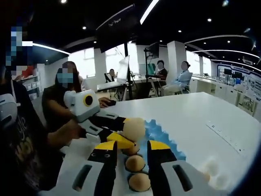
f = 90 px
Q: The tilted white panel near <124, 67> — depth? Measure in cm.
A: about 74.9 centimeters
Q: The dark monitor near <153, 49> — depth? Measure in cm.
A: about 151.2 centimeters
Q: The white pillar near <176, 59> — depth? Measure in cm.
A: about 331.5 centimeters
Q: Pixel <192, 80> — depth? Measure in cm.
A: about 245.2 centimeters
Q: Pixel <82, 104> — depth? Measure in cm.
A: about 17.4 centimeters
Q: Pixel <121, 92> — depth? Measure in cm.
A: about 243.1 centimeters
